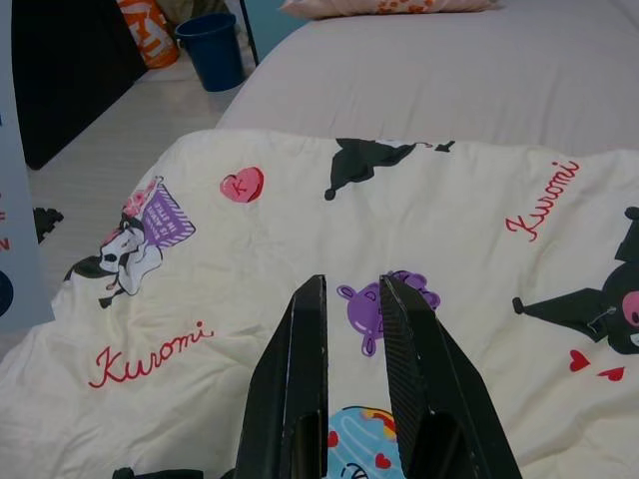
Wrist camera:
range to point (347, 176) - 616 mm
range to point (559, 261) - 478 mm
distance point (132, 324) to point (183, 395) - 123 mm
point (368, 229) depth estimate - 557 mm
Distance (point (450, 293), point (347, 176)) - 237 mm
lens-to-point (183, 395) distance - 436 mm
